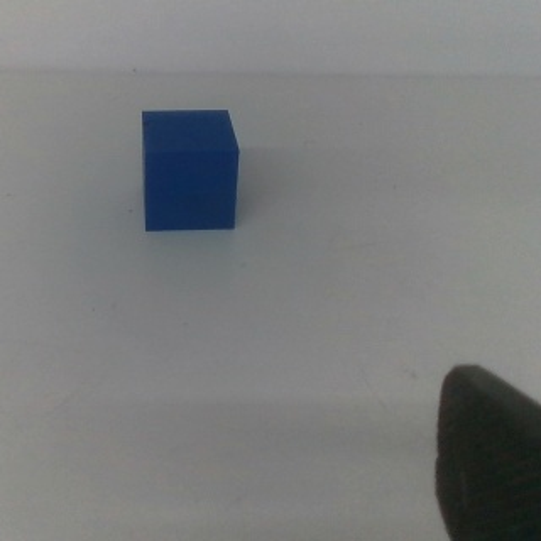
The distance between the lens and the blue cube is 40.9 centimeters.
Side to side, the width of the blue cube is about 5.0 centimeters.
